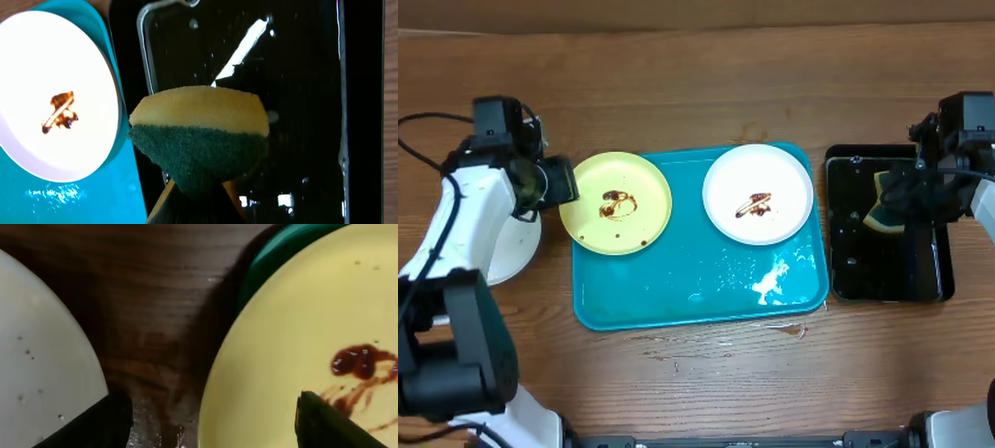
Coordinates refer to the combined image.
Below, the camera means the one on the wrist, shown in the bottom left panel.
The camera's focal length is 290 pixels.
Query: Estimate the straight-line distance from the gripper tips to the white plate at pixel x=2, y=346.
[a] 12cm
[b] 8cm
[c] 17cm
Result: a
